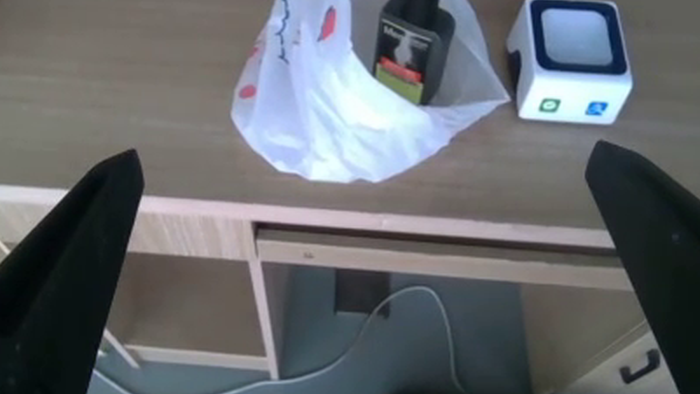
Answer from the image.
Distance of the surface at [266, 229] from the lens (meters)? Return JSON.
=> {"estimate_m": 0.601}
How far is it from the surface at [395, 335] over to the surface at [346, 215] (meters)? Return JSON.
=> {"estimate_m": 0.734}
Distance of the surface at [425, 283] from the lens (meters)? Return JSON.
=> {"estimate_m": 1.276}
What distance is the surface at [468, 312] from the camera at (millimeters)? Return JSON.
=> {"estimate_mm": 1238}
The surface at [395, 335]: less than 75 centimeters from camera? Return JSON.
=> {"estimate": false}
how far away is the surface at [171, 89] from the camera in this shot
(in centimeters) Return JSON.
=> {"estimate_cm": 57.5}
